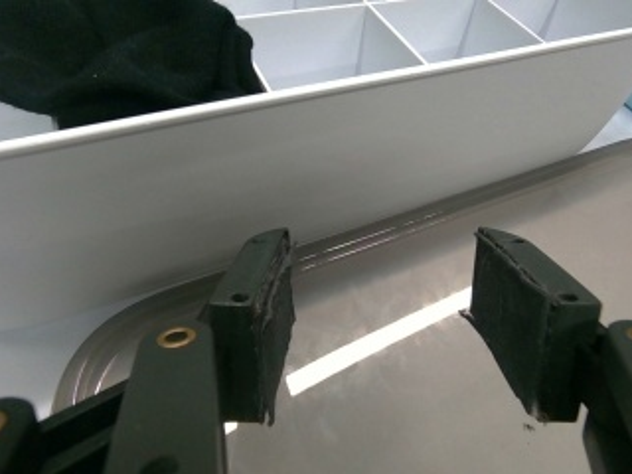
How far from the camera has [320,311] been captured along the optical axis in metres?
0.152

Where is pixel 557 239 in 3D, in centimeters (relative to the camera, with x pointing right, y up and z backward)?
(10.6, -0.1, -18.2)

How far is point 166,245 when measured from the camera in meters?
0.130

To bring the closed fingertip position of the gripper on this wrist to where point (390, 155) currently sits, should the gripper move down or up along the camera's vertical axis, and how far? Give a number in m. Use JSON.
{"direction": "up", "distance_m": 0.033}

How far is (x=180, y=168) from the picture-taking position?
0.352 ft

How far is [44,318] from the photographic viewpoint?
137mm

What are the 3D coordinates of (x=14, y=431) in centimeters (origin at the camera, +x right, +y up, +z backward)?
(-3.5, -2.2, -5.1)

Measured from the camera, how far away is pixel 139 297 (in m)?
0.146

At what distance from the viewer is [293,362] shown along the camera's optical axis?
0.462 feet

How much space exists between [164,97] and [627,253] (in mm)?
193

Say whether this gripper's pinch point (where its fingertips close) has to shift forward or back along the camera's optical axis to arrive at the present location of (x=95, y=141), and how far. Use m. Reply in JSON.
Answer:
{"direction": "back", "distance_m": 0.021}

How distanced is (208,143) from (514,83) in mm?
100

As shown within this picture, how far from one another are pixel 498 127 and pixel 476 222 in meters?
0.045

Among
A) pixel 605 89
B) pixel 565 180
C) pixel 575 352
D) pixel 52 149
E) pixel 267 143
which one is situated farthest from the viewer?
pixel 565 180

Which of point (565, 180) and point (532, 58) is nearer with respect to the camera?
point (532, 58)

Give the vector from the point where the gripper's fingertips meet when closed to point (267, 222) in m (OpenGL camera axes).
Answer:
(-0.032, 0.011, -0.030)

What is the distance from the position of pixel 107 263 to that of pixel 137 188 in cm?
3.2

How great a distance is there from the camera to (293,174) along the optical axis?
0.127 metres

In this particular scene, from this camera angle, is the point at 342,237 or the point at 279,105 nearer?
the point at 279,105

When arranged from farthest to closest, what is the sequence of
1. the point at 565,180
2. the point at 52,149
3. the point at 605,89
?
the point at 565,180, the point at 605,89, the point at 52,149

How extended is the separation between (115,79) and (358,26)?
0.116 meters

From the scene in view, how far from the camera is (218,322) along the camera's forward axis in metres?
0.071

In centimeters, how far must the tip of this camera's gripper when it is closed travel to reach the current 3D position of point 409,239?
6.7

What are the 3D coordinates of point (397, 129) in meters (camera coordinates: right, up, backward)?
(0.025, 0.033, -0.130)

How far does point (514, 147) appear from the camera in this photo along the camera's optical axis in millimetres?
173

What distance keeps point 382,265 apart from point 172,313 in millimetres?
78

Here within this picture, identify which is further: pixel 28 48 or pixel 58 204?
pixel 28 48
